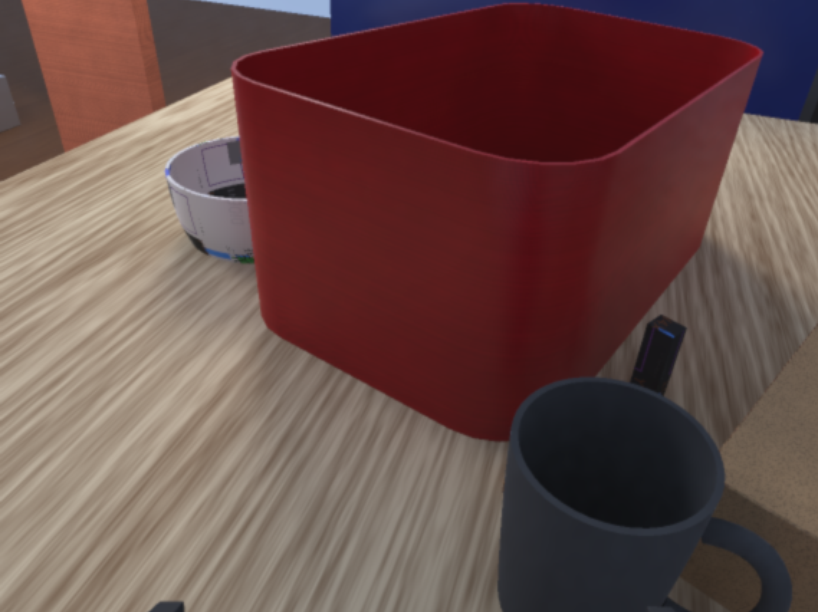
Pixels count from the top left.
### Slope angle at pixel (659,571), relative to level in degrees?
88

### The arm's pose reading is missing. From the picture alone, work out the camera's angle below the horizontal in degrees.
34

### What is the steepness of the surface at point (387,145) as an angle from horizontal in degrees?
90

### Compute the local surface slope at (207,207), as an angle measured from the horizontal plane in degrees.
89

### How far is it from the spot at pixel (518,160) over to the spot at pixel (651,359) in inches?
7

